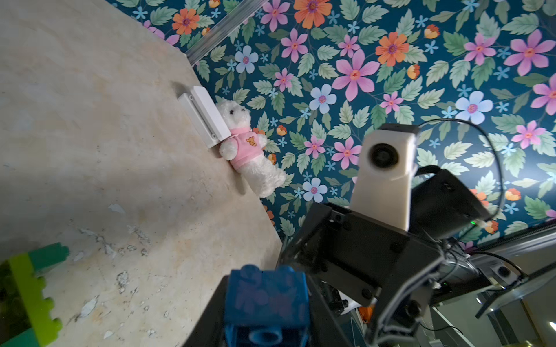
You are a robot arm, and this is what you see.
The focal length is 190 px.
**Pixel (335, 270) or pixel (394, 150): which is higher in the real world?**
pixel (394, 150)

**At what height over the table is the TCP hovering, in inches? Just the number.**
7.9

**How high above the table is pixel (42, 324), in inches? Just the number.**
1.1

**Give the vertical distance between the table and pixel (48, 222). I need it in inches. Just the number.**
0.0

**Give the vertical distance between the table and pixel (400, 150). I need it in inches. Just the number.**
11.8

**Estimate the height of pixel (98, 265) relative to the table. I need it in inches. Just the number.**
0.0

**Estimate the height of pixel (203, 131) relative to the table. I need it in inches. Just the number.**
0.6

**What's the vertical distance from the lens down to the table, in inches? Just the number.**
9.7

